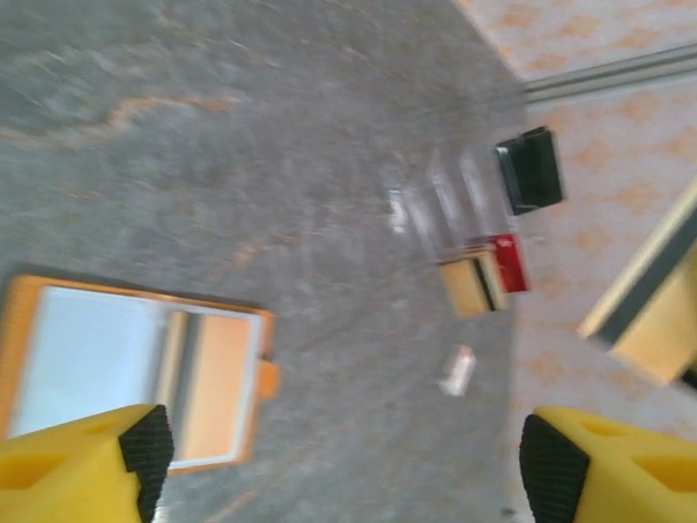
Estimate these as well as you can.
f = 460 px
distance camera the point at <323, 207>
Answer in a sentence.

From where the picture was taken, the point at <323, 207> is about 37.3 centimetres away.

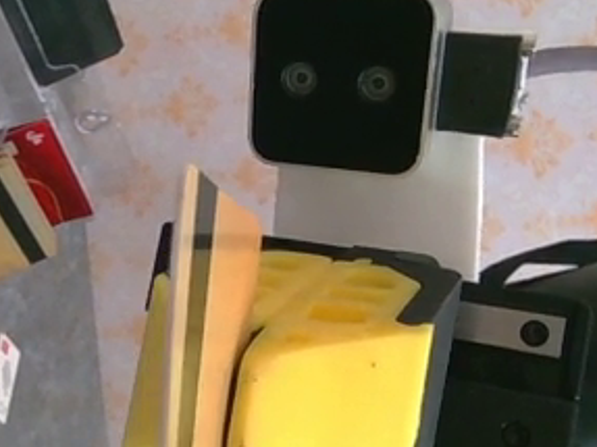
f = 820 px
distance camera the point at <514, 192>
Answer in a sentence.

From where the picture was taken, the point at <514, 192> is about 74.4 centimetres away.

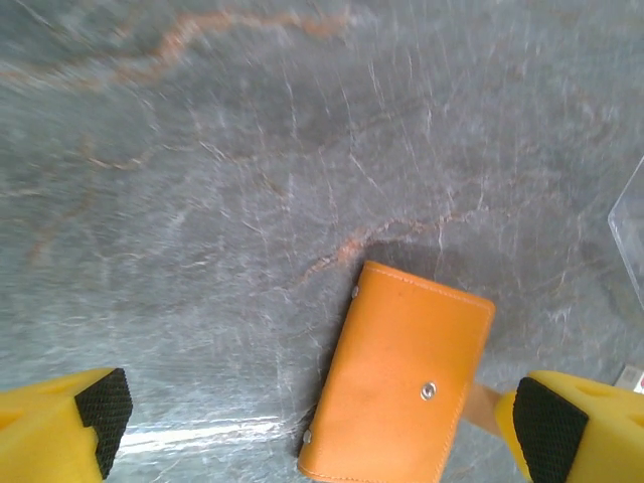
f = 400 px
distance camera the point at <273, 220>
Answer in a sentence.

From where the picture was taken, the point at <273, 220> is about 17.0 centimetres away.

